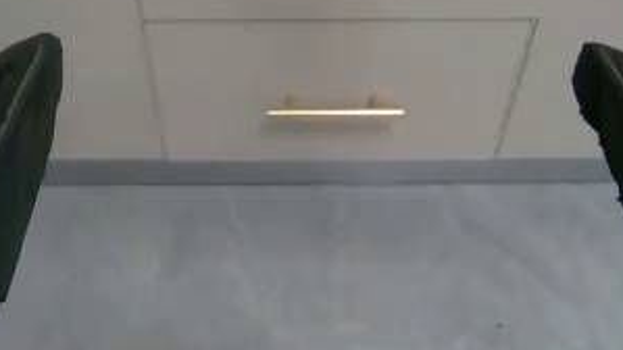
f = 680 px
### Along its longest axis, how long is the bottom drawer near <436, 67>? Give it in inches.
around 14.9 in

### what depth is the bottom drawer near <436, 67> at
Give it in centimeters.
71.0 cm, roughly.

